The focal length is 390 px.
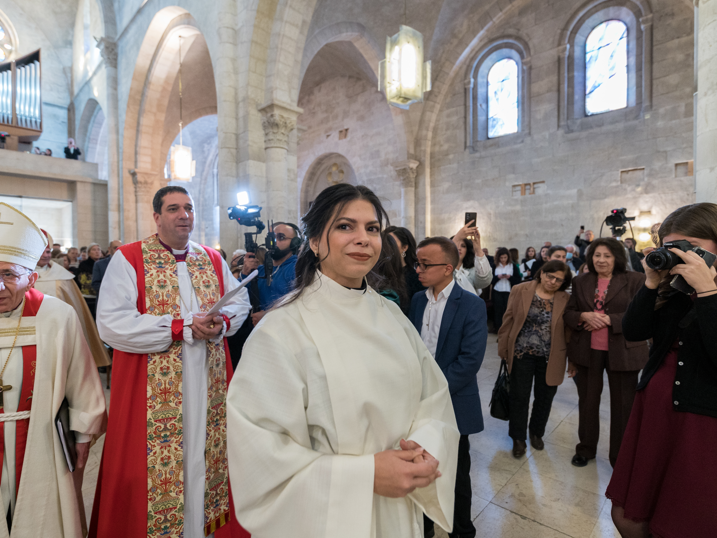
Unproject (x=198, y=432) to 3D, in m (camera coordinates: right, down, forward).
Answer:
(-0.82, 0.84, 1.99)

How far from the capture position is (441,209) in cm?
1306

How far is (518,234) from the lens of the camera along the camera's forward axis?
11.2 metres

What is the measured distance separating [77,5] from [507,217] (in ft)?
64.0

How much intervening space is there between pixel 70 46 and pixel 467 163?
18197 mm

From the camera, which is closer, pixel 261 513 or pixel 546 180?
pixel 261 513

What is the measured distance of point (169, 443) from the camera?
1.87m

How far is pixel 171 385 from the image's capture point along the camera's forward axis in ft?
6.32

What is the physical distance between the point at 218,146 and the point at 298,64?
256cm

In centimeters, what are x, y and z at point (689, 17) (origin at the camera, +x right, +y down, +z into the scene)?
(701, -536, 878)

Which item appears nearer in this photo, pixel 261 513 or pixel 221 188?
pixel 261 513

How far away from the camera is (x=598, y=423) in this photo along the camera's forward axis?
3.21 meters

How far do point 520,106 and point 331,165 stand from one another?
24.8ft

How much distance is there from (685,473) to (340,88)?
16.1 m

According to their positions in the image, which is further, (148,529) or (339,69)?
(339,69)

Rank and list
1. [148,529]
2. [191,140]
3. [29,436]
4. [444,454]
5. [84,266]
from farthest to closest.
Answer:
[191,140] > [84,266] > [148,529] > [29,436] > [444,454]

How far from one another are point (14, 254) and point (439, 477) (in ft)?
5.62

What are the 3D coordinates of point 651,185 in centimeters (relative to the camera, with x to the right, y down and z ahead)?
(656, -189, 923)

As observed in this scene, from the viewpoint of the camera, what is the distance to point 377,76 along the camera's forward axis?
482 inches

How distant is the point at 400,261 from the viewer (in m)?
2.43

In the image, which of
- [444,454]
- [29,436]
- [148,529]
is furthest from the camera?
[148,529]

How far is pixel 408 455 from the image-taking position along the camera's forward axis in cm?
102

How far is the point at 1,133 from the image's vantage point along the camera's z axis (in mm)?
13140
